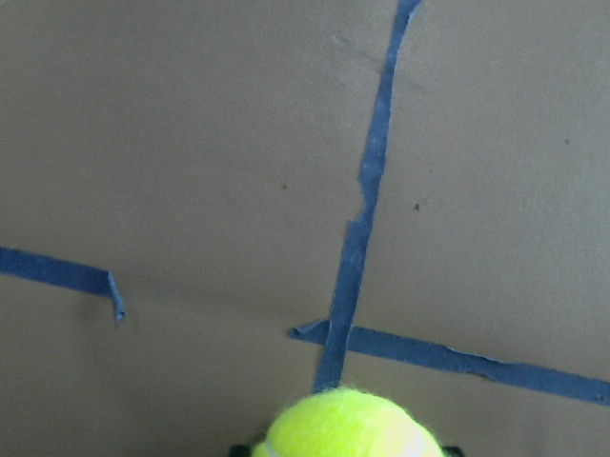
**Question:** Tell me how far it is between the point at x=223, y=89 and the point at x=428, y=295. (in cm)
**Answer:** Somewhere around 11.9 cm.

**Question:** Looking at this photo, what's the depth of the point at x=414, y=429? (in cm)
**Answer:** 13.5 cm or so.

**Question:** For this image, is the point at x=326, y=349 less than 40 cm away from the camera?
**Answer:** Yes

**Question:** Guess how far the point at x=535, y=102 is from the lens. (in cm)
**Answer:** 19.1 cm, roughly.

